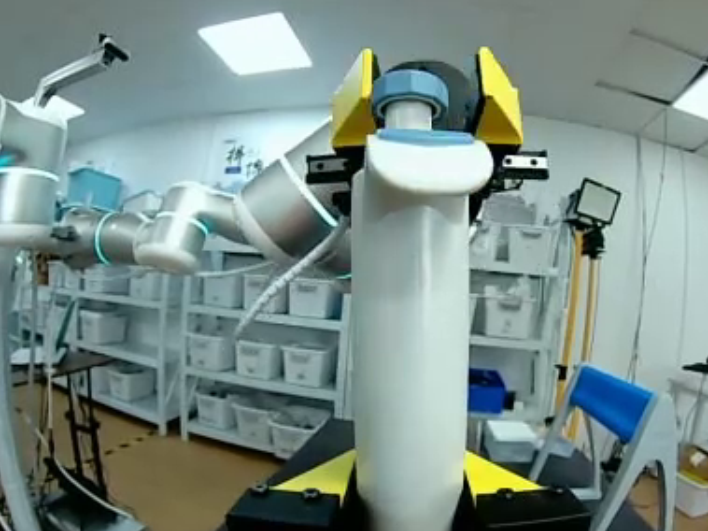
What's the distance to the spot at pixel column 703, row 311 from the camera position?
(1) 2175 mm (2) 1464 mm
1
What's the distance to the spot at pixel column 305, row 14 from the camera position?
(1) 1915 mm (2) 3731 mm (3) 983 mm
1
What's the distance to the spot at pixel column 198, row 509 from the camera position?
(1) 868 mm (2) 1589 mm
2
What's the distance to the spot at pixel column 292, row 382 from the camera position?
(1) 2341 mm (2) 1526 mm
1
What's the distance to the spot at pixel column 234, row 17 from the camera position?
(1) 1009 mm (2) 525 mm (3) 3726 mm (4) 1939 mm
4
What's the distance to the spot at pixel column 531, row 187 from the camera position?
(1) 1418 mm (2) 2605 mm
2
